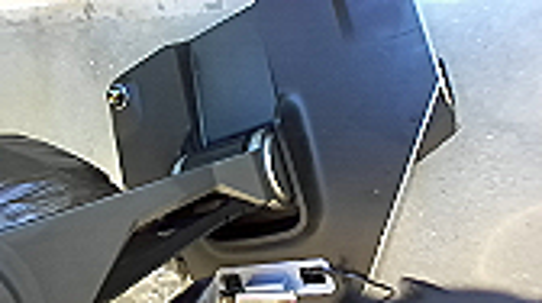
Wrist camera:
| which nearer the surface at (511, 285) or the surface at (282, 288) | The surface at (282, 288). |
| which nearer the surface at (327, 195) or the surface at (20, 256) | The surface at (20, 256). |
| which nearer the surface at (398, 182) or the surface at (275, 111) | The surface at (398, 182). |
